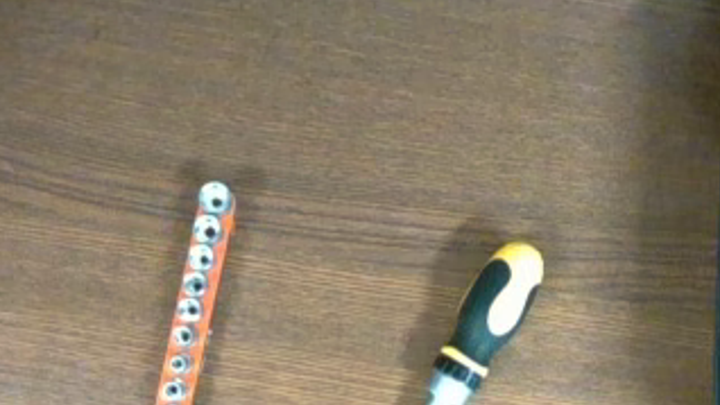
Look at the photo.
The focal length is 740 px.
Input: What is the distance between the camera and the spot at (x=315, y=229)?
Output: 38.1cm
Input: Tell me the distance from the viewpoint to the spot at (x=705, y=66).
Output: 41.4cm
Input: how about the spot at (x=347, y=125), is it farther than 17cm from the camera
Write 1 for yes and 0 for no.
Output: 1
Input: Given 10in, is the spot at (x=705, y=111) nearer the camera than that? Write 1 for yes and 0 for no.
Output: 0
